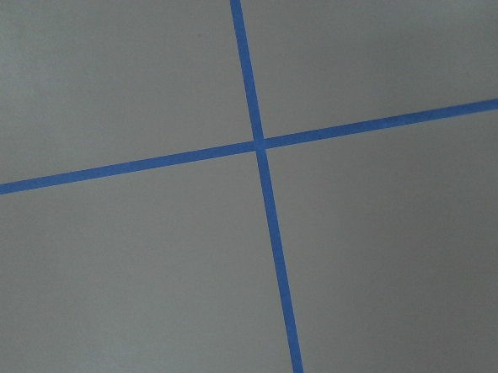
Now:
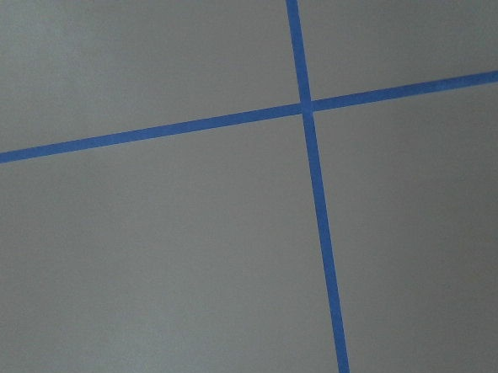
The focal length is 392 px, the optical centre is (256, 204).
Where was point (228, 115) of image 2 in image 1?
[185, 153]
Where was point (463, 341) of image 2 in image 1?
[413, 362]
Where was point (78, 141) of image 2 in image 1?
[35, 180]
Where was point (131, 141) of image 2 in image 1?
[88, 178]
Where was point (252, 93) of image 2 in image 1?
[207, 131]
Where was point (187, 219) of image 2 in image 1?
[146, 254]
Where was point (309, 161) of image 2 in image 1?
[263, 195]
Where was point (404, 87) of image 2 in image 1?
[350, 126]
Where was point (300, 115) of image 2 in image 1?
[253, 152]
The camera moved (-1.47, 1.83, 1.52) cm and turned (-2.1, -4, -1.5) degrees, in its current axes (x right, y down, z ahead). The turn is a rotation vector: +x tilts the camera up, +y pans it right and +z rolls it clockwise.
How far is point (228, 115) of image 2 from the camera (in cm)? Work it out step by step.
In image 1: (185, 153)
Lens distortion: small
With the camera's turn undone = (185, 153) rotated by (2.1, 4, 1.5) degrees = (214, 137)
Disparity in y = 137 − 115 = 22 px
Pixels from centre = 137 − 204 = -67 px
Depth = (focal length × move down − pixels from centre × move ahead) ÷ disparity = (392 × 1.83 − (-67) × 1.52) ÷ 22 = (717.36 − (-101.84)) ÷ 22 = 819.2 ÷ 22 = 37.2 cm
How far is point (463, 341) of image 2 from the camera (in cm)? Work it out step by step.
In image 1: (413, 362)
Lens distortion: small
With the camera's turn undone = (413, 362) rotated by (2.1, 4, 1.5) degrees = (439, 355)
Disparity in x = 439 − 463 = -24 px
Pixels from centre = 439 − 256 = 183 px
Depth = (focal length × move right − pixels from centre × move ahead) ÷ disparity = (392 × (-1.47) − 183 × 1.52) ÷ (-24) = (-576.24 − 278.16) ÷ (-24) = -854.4 ÷ (-24) = 35.6 cm
